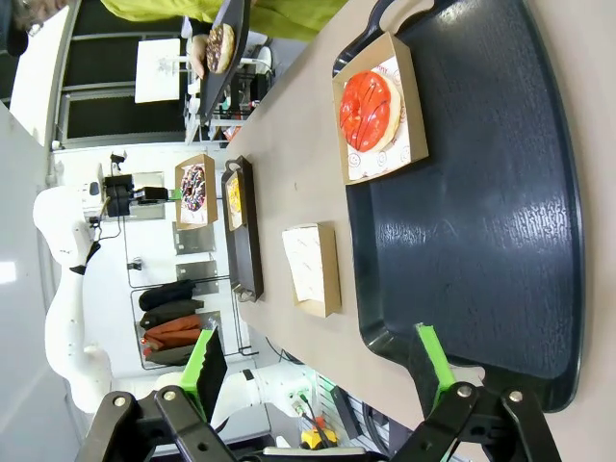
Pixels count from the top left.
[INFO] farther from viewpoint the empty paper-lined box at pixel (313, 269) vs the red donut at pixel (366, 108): The empty paper-lined box
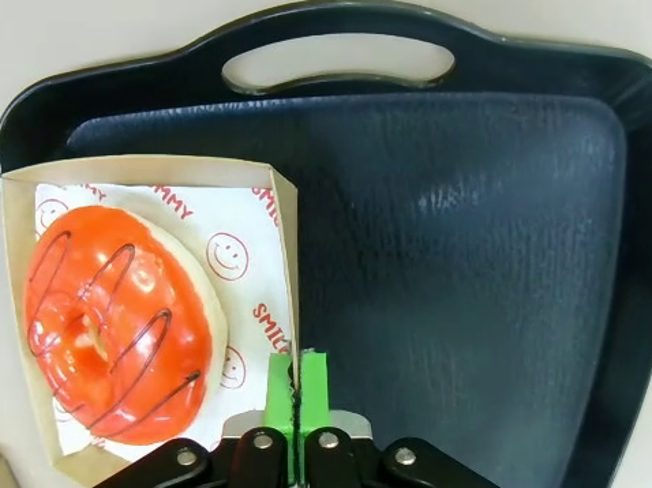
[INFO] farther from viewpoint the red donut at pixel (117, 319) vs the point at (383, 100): The point at (383, 100)
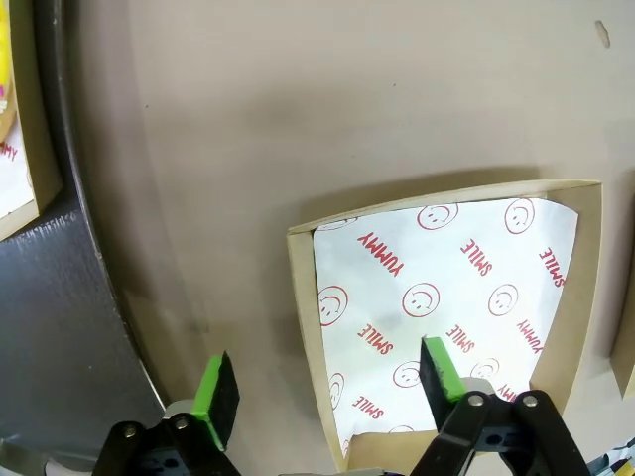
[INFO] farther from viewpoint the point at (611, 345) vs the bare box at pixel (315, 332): The point at (611, 345)
